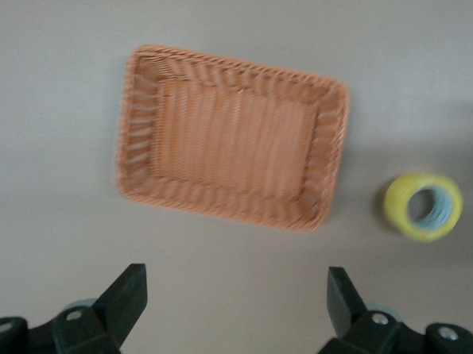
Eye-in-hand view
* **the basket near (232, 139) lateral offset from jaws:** Left 0.03 meters.
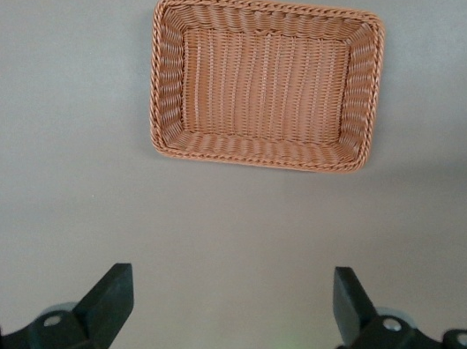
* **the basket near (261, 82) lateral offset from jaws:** Right 0.02 meters.
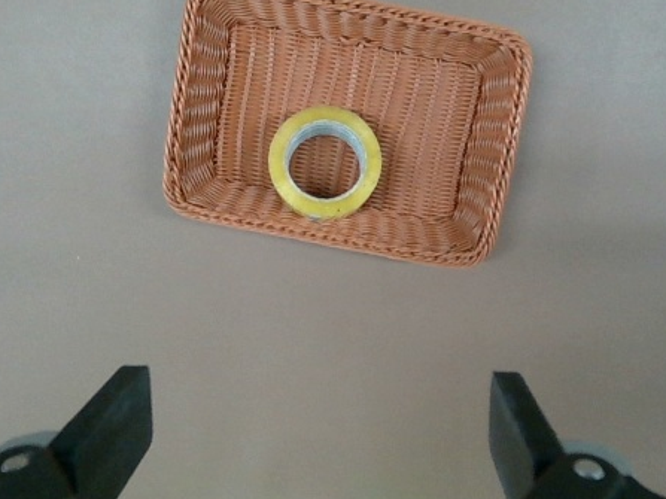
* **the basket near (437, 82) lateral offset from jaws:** Right 0.09 meters.
